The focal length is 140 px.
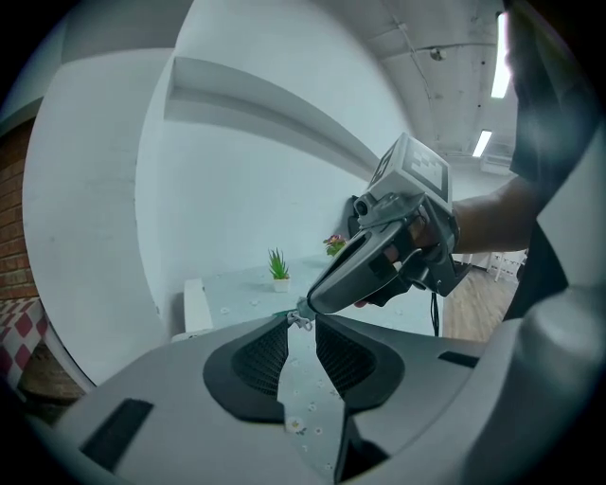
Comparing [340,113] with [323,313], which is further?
[340,113]

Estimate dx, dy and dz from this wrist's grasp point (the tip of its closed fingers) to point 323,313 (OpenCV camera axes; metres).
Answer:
(0.009, 0.005, 0.003)

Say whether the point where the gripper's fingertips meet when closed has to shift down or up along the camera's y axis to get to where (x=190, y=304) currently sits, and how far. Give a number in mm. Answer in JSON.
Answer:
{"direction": "down", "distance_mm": 108}

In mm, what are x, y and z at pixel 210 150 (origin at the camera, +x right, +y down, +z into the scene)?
(-333, -340, 409)

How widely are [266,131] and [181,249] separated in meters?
0.59

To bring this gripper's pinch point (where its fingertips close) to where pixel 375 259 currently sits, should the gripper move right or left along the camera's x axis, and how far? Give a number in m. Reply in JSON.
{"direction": "right", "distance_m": 0.046}

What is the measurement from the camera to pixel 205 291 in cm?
37.5

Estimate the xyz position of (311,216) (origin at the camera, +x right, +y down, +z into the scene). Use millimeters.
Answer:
(47, -156, 798)

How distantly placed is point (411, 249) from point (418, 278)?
0.120ft

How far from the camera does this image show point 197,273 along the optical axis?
466 millimetres

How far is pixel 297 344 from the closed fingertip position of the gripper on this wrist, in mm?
190

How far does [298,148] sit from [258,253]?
562 millimetres

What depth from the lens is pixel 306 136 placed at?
66.2 centimetres

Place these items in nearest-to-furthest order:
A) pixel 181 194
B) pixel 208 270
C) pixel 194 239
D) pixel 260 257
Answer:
1. pixel 181 194
2. pixel 194 239
3. pixel 208 270
4. pixel 260 257

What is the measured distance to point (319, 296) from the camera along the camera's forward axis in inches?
4.32

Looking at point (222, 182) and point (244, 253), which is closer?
point (222, 182)

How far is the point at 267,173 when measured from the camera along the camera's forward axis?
580 mm

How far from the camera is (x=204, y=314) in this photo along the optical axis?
0.28 metres

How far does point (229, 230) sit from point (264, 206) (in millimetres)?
182

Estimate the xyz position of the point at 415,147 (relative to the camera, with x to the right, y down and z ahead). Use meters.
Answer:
(0.107, -0.093, 0.100)

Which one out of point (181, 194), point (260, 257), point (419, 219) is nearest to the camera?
point (419, 219)

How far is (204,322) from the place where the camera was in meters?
0.26

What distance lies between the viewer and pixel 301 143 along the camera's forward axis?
2.144ft

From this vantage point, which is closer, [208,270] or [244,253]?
[208,270]

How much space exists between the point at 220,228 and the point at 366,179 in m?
1.23

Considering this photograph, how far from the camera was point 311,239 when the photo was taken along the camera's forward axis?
2.759ft
